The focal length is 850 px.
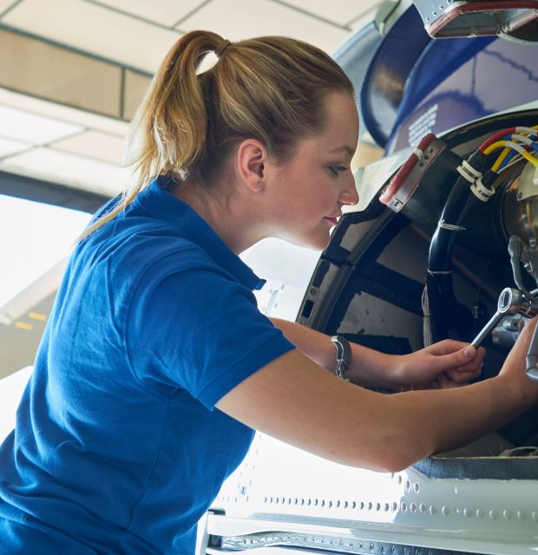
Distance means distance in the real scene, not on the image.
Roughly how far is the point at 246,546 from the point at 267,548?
0.08 meters

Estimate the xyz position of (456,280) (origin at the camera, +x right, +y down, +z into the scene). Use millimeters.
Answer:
(348, 6, 1566)

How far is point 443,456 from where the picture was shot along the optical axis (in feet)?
3.72

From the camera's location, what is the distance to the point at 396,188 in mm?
1346

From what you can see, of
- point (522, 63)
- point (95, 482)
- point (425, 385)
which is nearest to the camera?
point (95, 482)

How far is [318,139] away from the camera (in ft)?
3.55

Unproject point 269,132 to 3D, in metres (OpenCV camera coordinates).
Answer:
(0.00, -0.18, 1.06)

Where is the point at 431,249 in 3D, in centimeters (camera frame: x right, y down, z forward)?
(28, -5, 144)

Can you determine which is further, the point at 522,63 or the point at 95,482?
the point at 522,63

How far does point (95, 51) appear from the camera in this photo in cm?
509

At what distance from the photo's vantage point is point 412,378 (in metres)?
1.32

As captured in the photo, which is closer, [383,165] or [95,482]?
[95,482]

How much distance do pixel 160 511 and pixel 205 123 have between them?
1.59 ft

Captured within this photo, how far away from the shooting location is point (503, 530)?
0.95 meters

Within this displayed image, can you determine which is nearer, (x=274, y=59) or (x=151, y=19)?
(x=274, y=59)

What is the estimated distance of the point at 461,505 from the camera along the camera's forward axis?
3.36ft

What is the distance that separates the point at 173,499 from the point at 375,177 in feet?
2.50

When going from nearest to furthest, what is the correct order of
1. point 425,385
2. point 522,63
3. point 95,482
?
point 95,482
point 425,385
point 522,63

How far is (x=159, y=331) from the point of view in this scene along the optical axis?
0.86 meters

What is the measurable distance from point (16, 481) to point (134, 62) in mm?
4531

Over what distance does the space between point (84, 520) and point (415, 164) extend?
74 centimetres

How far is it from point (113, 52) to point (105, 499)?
4.47 meters

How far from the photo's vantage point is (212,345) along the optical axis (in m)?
0.83
